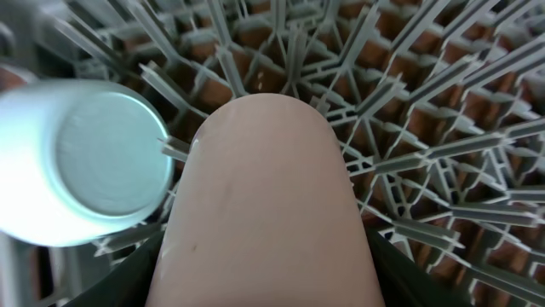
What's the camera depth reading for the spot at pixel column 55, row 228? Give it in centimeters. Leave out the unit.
15.6
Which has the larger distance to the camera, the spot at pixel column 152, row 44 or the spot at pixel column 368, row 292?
spot at pixel column 152, row 44
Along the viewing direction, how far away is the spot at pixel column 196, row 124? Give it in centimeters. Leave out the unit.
26.8
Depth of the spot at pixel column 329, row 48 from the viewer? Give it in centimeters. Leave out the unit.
26.8
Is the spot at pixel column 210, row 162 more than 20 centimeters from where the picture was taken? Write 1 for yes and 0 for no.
0
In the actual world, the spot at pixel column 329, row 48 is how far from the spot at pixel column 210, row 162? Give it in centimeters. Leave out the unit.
22.6
